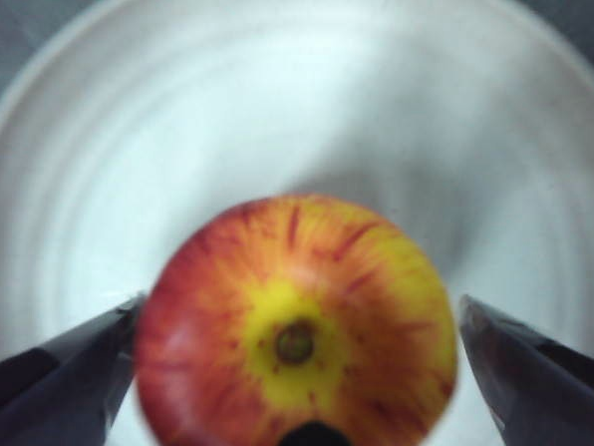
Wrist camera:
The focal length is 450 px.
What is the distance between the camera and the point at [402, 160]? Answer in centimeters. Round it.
14
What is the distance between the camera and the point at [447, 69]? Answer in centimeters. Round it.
13
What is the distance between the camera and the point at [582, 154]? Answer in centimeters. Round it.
13
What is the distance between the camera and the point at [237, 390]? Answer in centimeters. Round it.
8
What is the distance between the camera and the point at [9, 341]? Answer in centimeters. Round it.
14
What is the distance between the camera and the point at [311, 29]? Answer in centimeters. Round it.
13
